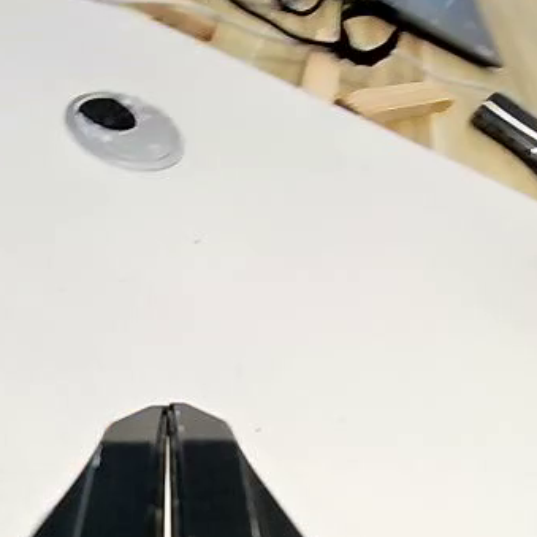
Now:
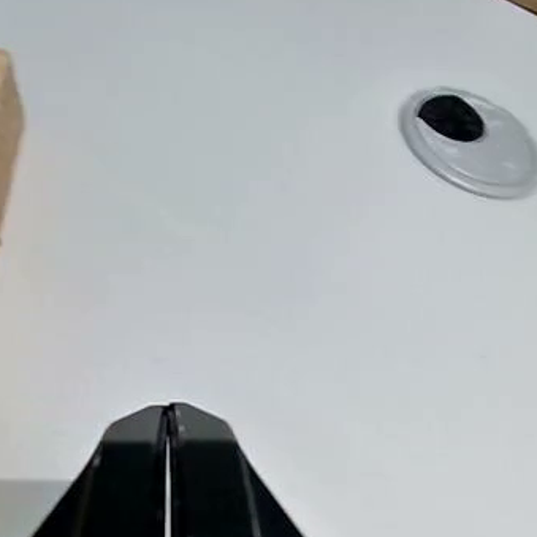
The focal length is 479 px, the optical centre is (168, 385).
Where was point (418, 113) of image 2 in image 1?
[80, 110]
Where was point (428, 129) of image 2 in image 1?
[88, 122]
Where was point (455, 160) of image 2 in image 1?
[111, 146]
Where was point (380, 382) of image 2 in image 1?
[36, 311]
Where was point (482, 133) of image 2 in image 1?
[135, 125]
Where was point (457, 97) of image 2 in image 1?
[113, 99]
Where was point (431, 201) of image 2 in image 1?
[89, 176]
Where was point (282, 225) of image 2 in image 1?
out of view
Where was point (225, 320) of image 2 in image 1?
out of view
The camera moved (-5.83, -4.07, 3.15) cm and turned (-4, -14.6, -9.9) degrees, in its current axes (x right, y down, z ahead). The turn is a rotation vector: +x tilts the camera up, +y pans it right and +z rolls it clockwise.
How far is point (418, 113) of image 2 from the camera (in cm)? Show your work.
Match in image 1: (80, 110)
Lens distortion: small
With the camera's turn undone = (80, 110) rotated by (4, 14.6, 9.9) degrees = (255, 63)
Shift in x = 255 − 418 = -163 px
Pixels from centre = 255 − 168 = 87 px
Depth = (focal length × move right − pixels from centre × move ahead) ÷ shift = (479 × (-5.83) − 87 × 3.15) ÷ (-163) = (-2792.57 − 274.05) ÷ (-163) = -3066.62 ÷ (-163) = 18.8 cm
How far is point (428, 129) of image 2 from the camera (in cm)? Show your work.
Match in image 1: (88, 122)
Lens distortion: small
With the camera's turn undone = (88, 122) rotated by (4, 14.6, 9.9) degrees = (261, 76)
Shift in x = 261 − 428 = -167 px
Pixels from centre = 261 − 168 = 93 px
Depth = (focal length × move right − pixels from centre × move ahead) ÷ shift = (479 × (-5.83) − 93 × 3.15) ÷ (-167) = (-2792.57 − 292.95) ÷ (-167) = -3085.52 ÷ (-167) = 18.5 cm
